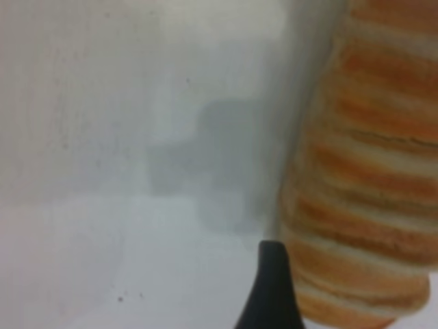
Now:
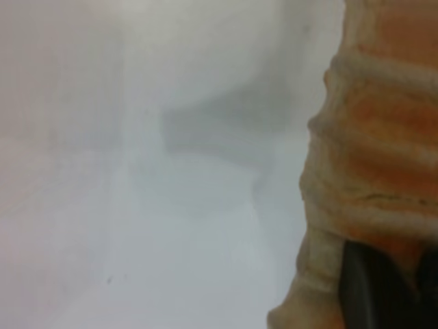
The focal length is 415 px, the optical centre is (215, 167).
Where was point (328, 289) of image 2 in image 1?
moved
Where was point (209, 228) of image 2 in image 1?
[252, 235]
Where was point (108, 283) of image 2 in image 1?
[121, 296]
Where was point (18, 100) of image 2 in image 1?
[22, 54]
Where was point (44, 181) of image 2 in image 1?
[50, 165]
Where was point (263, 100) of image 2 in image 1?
hidden
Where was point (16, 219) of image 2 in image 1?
[10, 212]
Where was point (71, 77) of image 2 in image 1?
[96, 27]
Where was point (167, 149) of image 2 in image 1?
[211, 132]
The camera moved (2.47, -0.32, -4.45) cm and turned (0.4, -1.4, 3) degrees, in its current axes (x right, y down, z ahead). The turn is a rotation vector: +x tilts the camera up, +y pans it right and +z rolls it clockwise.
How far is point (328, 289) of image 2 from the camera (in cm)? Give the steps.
Same point in image 1: it moved, so can't triangulate
Depth ≈ 11.0 cm
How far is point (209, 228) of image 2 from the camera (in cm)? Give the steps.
Same point in image 1: (252, 235)
Lens distortion: small
With the camera's turn undone = (252, 235) rotated by (-0.4, 1.4, -3) degrees = (266, 236)
Shift in x = 266 − 209 = 57 px
Pixels from centre = 266 − 215 = 51 px
Depth = (focal length × move right − pixels from centre × move ahead) ÷ shift = (415 × 2.47 − 51 × (-4.45)) ÷ 57 = (1025.05 − (-226.95)) ÷ 57 = 1252 ÷ 57 = 22.0 cm
